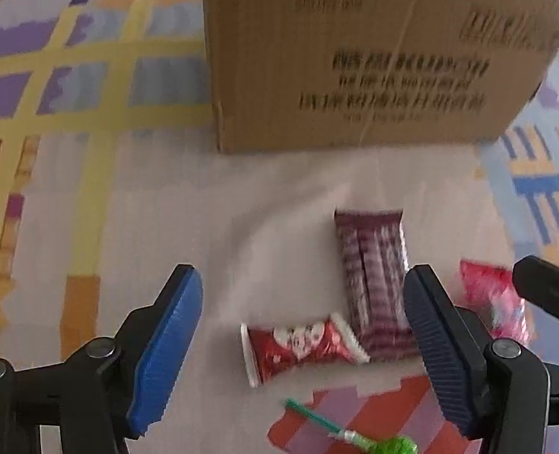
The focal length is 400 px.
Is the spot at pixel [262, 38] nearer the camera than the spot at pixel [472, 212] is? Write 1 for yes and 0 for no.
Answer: 1
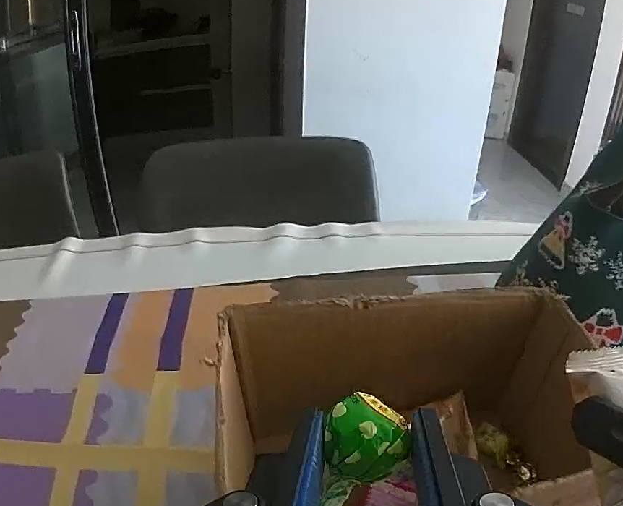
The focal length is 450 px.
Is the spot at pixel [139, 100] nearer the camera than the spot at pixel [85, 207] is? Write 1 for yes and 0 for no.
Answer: 0
